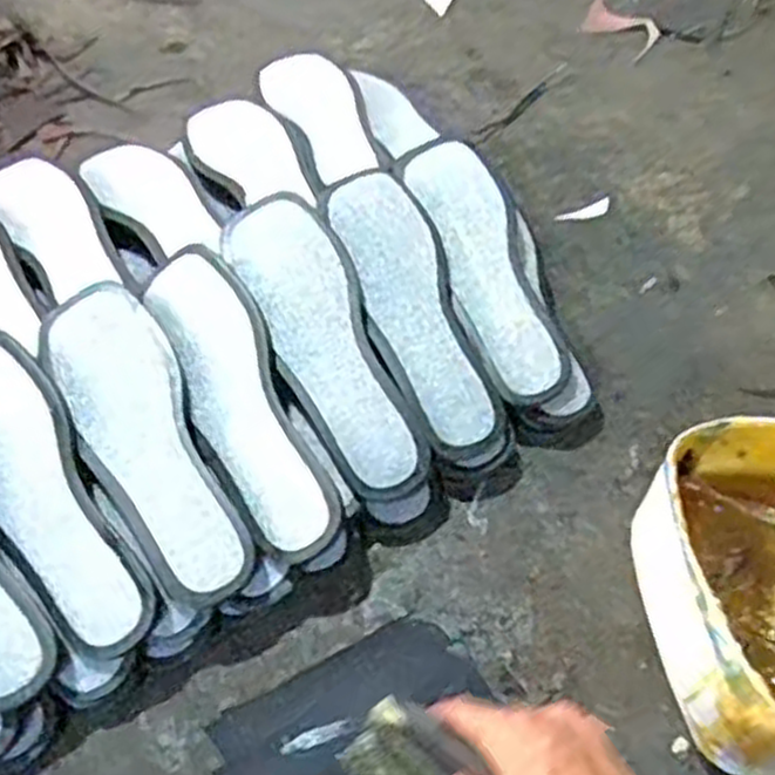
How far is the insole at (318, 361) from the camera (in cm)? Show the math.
Opposite edges: (257, 205), (412, 491)
Real span ≈ 23.2 cm
Span in pixels = √((412 − 257)² + (491 − 205)²) = 325 px
Focal length ≈ 910 px
Depth = focal length × real span ÷ span in pixels = 910 × 23.2 ÷ 325 = 65.0 cm
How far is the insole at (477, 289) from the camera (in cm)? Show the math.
Opposite edges: (437, 144), (546, 401)
Real span ≈ 21.7 cm
Span in pixels = √((546 − 437)² + (401 − 144)²) = 279 px
Depth = focal length × real span ÷ span in pixels = 910 × 21.7 ÷ 279 = 70.8 cm
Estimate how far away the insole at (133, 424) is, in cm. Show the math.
Opposite edges: (80, 292), (212, 604)
Real span ≈ 22.8 cm
Span in pixels = √((212 − 80)² + (604 − 292)²) = 339 px
Depth = focal length × real span ÷ span in pixels = 910 × 22.8 ÷ 339 = 61.2 cm
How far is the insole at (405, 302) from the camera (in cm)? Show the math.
Opposite edges: (363, 172), (473, 468)
Real span ≈ 23.6 cm
Span in pixels = √((473 − 363)² + (468 − 172)²) = 316 px
Depth = focal length × real span ÷ span in pixels = 910 × 23.6 ÷ 316 = 68.0 cm
